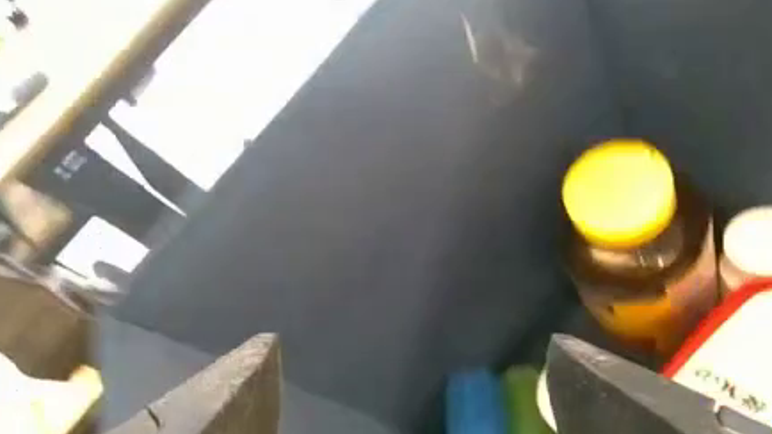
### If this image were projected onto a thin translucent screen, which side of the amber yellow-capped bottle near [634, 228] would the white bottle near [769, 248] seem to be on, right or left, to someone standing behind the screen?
left

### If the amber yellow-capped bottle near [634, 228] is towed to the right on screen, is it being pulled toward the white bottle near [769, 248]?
yes

